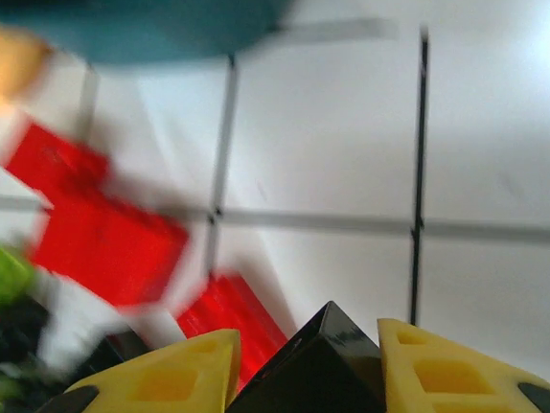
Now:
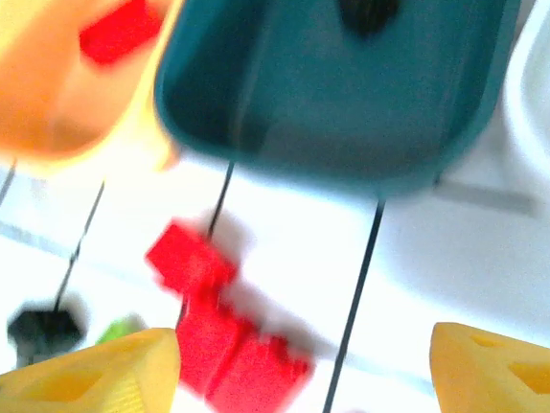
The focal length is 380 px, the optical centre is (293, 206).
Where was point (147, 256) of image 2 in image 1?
[7, 168]
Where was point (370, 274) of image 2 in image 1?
[233, 135]
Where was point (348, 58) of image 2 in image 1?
out of view
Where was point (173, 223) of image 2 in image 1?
[28, 126]
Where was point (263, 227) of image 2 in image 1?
[130, 121]
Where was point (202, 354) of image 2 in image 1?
[68, 238]
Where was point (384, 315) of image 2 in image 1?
[250, 169]
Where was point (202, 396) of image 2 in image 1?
[74, 277]
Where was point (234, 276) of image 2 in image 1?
[107, 172]
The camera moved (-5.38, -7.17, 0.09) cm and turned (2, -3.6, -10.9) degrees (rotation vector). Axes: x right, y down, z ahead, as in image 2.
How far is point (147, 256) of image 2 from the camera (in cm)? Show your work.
Match in image 1: (7, 168)
Lens distortion: small
Without the rotation = (7, 168) rotated by (-2, 3.6, 10.9) degrees = (54, 134)
Shift in y = 134 − 256 = -122 px
Pixels from centre = 134 − 206 = -72 px
Depth = (focal length × move down − pixels from centre × move ahead) / shift = (380 × (-7.17) − (-72) × 0.09) / (-122) = (-2724.6 − (-6.48)) / (-122) = -2718.12 / (-122) = 22.3 cm
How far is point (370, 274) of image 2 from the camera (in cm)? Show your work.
Match in image 1: (233, 135)
Lens distortion: small
Without the rotation = (233, 135) rotated by (-2, 3.6, 10.9) degrees = (270, 141)
Shift in y = 141 − 274 = -133 px
Pixels from centre = 141 − 206 = -65 px
Depth = (focal length × move down − pixels from centre × move ahead) / shift = (380 × (-7.17) − (-65) × 0.09) / (-133) = (-2724.6 − (-5.85)) / (-133) = -2718.75 / (-133) = 20.4 cm
